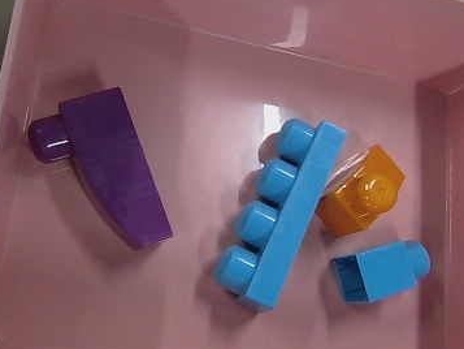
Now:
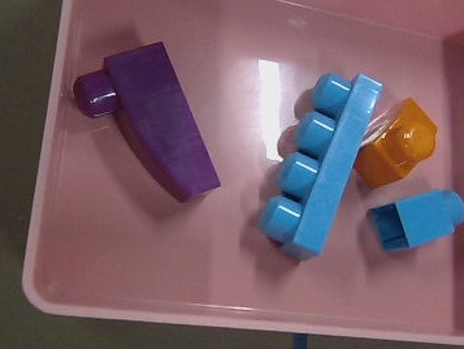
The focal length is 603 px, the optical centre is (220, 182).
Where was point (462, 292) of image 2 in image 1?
[427, 345]
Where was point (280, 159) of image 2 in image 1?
[240, 206]
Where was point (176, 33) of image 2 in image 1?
[140, 76]
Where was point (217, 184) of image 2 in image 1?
[170, 233]
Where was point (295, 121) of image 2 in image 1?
[259, 167]
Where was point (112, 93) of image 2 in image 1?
[65, 139]
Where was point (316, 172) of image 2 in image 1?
[274, 222]
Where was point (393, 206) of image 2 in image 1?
[354, 257]
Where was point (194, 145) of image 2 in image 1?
[147, 193]
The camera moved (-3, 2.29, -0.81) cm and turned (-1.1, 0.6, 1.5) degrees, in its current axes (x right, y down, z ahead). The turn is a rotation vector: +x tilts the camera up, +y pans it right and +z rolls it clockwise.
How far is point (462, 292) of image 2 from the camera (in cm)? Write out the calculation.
Match in image 1: (427, 345)
Lens distortion: small
Without the rotation = (427, 345) rotated by (1.1, -0.6, -1.5) degrees = (423, 327)
Shift in x = 423 − 462 = -39 px
Pixels from centre = 423 − 220 = 203 px
Depth = (focal length × move right − pixels from centre × move ahead) ÷ shift = (603 × (-3) − 203 × (-0.81)) ÷ (-39) = (-1809 − (-164.43)) ÷ (-39) = -1644.57 ÷ (-39) = 42.2 cm
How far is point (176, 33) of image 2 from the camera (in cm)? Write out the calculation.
Match in image 1: (140, 76)
Lens distortion: small
Without the rotation = (140, 76) rotated by (1.1, -0.6, -1.5) degrees = (130, 66)
Shift in x = 130 − 176 = -46 px
Pixels from centre = 130 − 220 = -90 px
Depth = (focal length × move right − pixels from centre × move ahead) ÷ shift = (603 × (-3) − (-90) × (-0.81)) ÷ (-46) = (-1809 − 72.9) ÷ (-46) = -1881.9 ÷ (-46) = 40.9 cm
